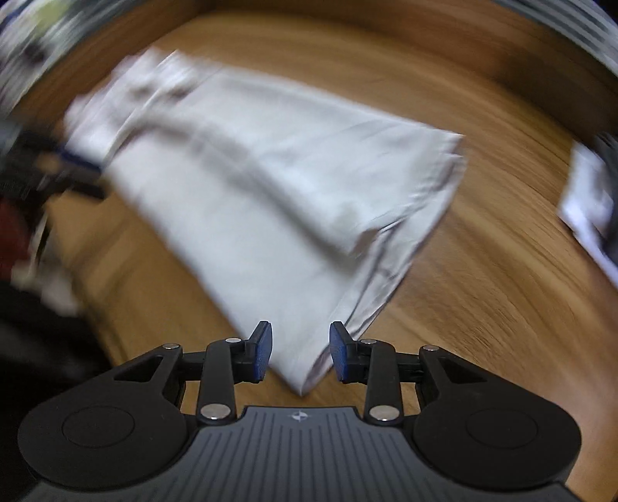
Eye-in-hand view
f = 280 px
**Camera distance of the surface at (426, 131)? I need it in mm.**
Its depth is about 262 mm.

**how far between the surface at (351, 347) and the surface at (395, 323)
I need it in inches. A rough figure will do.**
They're about 5 in apart.

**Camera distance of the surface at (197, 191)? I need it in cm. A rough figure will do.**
Depth: 27 cm.

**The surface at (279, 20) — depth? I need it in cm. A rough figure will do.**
Approximately 47 cm.

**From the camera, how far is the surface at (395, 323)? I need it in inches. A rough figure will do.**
9 in, roughly.

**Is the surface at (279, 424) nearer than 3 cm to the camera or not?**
nope

